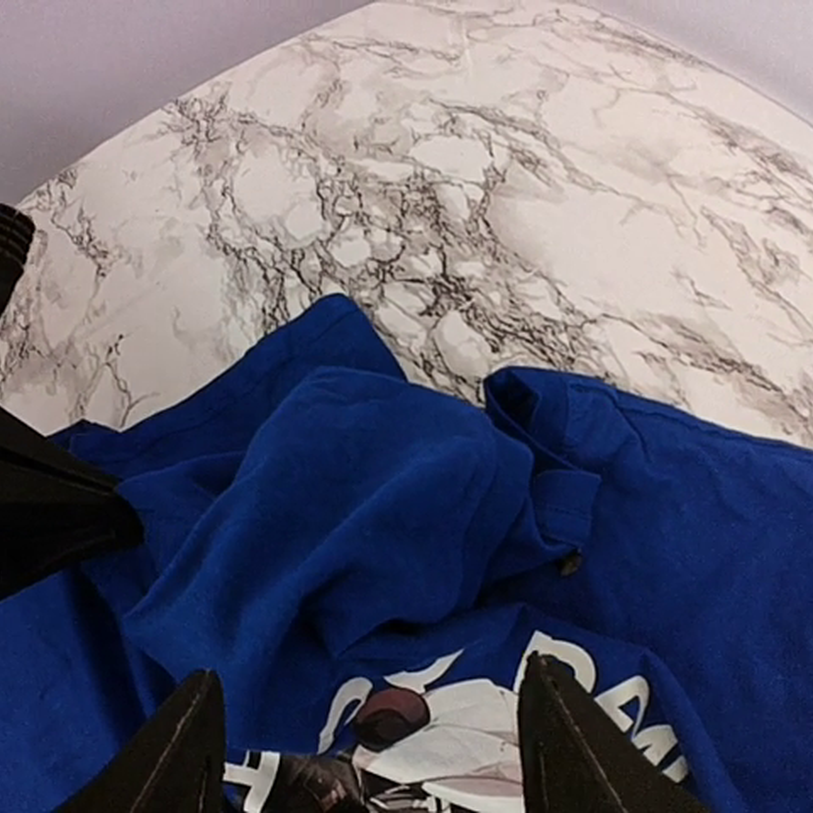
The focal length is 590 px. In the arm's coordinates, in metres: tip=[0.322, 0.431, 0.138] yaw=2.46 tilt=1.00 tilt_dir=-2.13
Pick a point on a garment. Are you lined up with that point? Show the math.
Garment: pixel (370, 541)
Spot straight below the gripper: (424, 705)
Offset right in the picture ≈ -0.004 m
Offset up in the picture ≈ 0.039 m
Picture right, in the arm's axes = (cos(yaw), sin(yaw)) = (cos(2.46), sin(2.46)) = (-0.777, 0.630)
Picture up, in the arm's axes = (-sin(yaw), cos(yaw)) = (-0.630, -0.777)
Move = offset right × picture right + offset up × picture up = -0.004 × (-0.777, 0.630) + 0.039 × (-0.630, -0.777) = (-0.021, -0.033) m
Target = tip + move = (0.322, 0.431) + (-0.021, -0.033) = (0.301, 0.398) m
Length of the move = √((-0.021)² + (-0.033)²) = 0.039 m
Lined up (within 0.02 m)? 0.039 ≥ 0.02, so no
